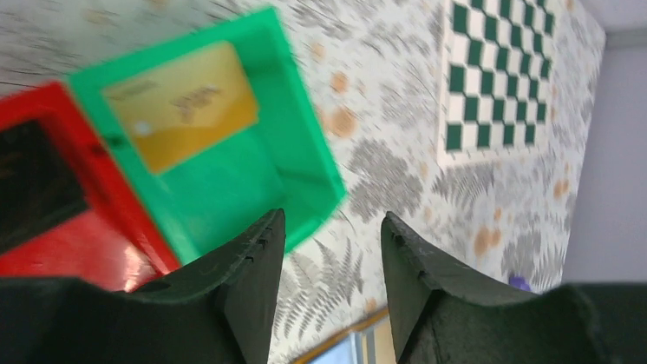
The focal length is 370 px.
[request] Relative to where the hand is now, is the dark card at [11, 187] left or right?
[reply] left
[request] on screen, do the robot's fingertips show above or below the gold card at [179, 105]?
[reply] below
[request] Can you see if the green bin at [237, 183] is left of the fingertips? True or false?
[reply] true
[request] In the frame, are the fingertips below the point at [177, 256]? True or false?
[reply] false
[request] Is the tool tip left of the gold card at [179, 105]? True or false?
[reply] false
